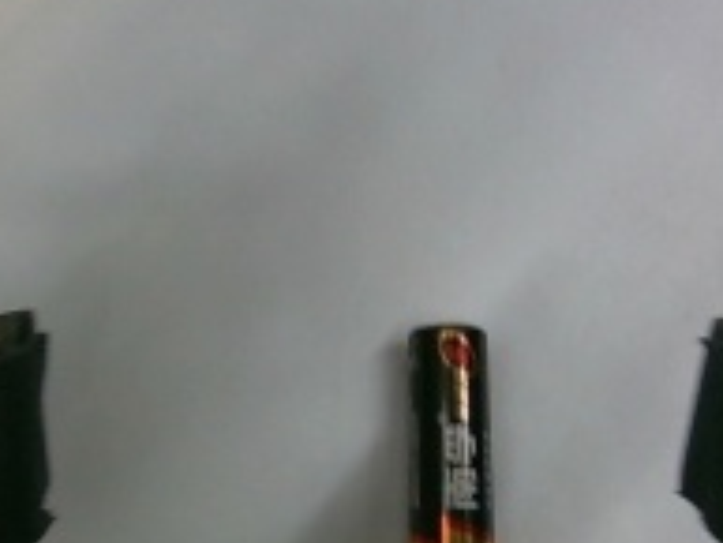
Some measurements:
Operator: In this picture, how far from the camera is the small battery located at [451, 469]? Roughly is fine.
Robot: 13 cm
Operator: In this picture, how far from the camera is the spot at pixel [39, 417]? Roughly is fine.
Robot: 9 cm
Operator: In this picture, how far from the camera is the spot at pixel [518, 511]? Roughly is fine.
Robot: 15 cm
